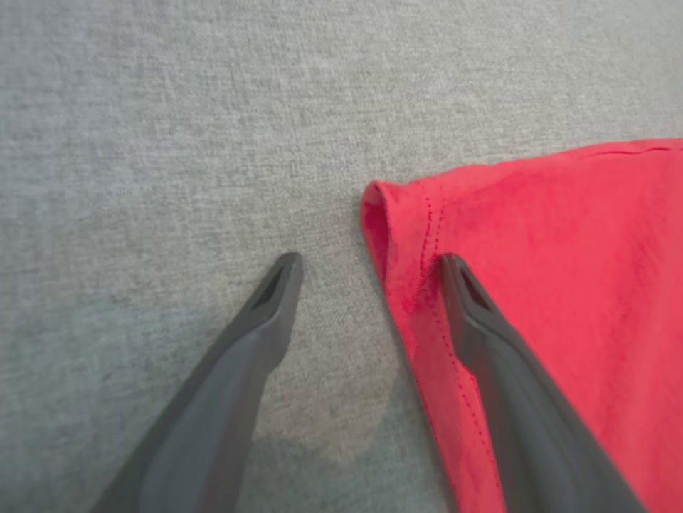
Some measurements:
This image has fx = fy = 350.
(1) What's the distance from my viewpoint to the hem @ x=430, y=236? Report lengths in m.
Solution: I'd estimate 0.101m.
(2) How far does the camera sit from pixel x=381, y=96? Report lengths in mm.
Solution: About 108mm.
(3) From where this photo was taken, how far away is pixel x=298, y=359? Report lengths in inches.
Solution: The depth is 3.5in.
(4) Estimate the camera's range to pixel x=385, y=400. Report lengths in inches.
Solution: The camera is 3.7in from pixel x=385, y=400.
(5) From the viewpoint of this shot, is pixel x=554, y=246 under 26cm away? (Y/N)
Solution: Y
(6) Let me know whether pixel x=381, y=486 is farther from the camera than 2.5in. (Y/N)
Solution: Y
